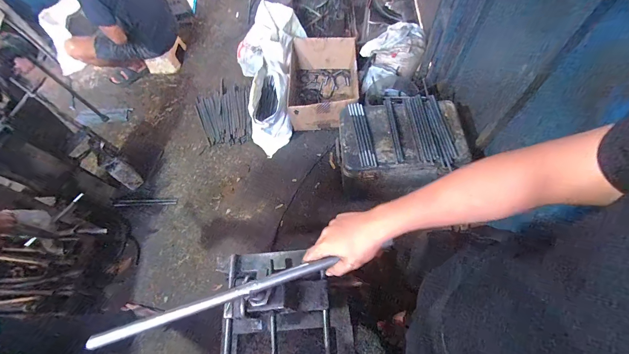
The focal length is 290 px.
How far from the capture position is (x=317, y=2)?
6.652 ft

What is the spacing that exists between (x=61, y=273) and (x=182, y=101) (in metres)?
1.158

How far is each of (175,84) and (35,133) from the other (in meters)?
0.942

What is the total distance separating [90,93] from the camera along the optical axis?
76.99 inches

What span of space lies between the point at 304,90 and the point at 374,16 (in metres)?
0.837

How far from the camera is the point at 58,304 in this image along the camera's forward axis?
1.173 meters

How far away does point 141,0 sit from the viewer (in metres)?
1.662

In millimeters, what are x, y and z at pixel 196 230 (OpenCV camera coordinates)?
(-607, 276, 1484)

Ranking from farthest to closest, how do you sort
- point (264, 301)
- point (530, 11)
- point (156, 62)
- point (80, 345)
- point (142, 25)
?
point (156, 62) → point (142, 25) → point (80, 345) → point (530, 11) → point (264, 301)

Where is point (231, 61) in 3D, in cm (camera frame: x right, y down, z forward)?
(-58.8, -82.4, 205.4)

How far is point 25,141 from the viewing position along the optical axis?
112.6 cm

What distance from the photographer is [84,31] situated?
197.2cm

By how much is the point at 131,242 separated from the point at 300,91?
4.071 feet

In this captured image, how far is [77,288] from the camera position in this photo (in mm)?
1234

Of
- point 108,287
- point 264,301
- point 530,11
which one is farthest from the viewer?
point 108,287

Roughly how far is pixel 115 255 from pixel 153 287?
24.7 centimetres

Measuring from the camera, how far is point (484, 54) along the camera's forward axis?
125.7 cm

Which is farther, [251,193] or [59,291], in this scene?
[251,193]

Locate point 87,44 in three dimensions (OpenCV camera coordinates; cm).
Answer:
(-125.8, -73.6, 160.2)

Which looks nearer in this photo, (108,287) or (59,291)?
(59,291)

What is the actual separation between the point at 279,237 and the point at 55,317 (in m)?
0.945

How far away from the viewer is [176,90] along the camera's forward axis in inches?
75.93

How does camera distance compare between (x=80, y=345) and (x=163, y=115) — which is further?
(x=163, y=115)
